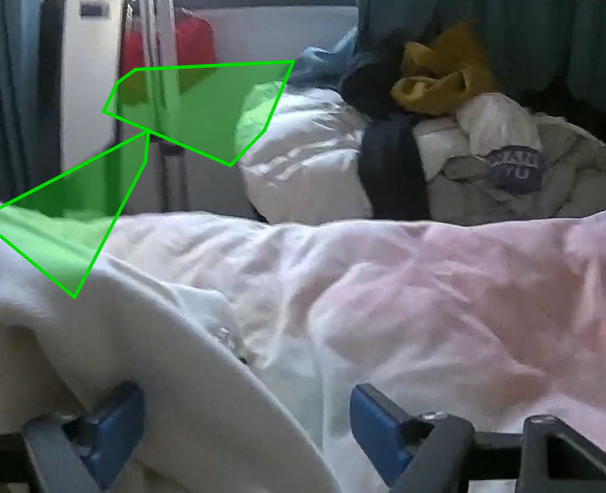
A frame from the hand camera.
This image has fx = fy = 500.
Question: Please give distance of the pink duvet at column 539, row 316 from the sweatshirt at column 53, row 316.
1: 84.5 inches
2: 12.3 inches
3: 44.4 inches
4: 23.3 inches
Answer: 2: 12.3 inches

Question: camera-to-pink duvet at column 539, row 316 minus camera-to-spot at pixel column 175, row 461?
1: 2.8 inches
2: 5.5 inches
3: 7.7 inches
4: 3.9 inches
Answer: 3: 7.7 inches

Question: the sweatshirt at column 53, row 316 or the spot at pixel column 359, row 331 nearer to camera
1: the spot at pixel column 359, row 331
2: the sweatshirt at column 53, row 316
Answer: 2: the sweatshirt at column 53, row 316

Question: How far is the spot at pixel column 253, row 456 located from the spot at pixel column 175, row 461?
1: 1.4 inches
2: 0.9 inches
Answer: 2: 0.9 inches

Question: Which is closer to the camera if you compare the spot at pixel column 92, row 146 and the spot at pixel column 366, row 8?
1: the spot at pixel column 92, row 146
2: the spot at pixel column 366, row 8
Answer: 1: the spot at pixel column 92, row 146

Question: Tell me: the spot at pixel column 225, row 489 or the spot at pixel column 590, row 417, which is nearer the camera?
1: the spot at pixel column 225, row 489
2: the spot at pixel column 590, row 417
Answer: 1: the spot at pixel column 225, row 489

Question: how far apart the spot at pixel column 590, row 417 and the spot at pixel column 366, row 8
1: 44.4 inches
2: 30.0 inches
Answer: 1: 44.4 inches

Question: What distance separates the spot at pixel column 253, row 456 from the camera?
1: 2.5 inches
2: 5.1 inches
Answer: 2: 5.1 inches

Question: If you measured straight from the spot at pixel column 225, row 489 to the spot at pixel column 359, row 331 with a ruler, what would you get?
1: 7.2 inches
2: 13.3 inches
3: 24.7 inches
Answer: 1: 7.2 inches

